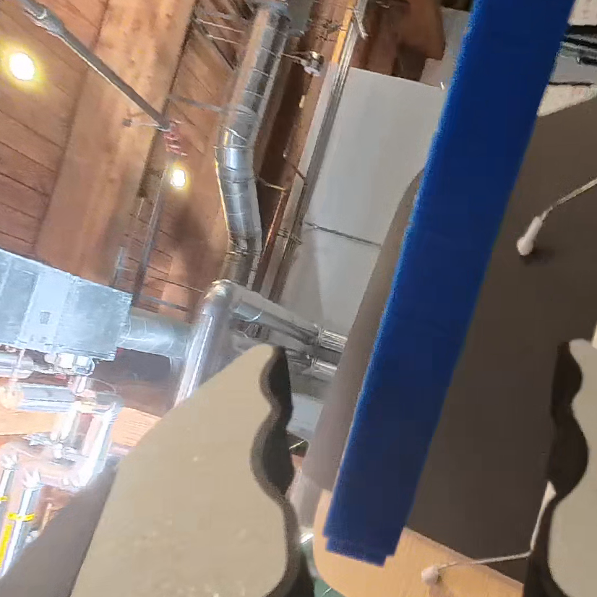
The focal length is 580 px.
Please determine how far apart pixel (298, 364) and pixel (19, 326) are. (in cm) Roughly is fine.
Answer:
236 cm
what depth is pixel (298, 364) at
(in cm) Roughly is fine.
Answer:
441 cm
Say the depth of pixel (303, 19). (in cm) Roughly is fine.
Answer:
371 cm
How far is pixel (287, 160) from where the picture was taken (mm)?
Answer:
4477 mm
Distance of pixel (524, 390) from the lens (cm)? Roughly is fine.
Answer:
29 cm
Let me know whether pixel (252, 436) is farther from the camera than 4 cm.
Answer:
yes
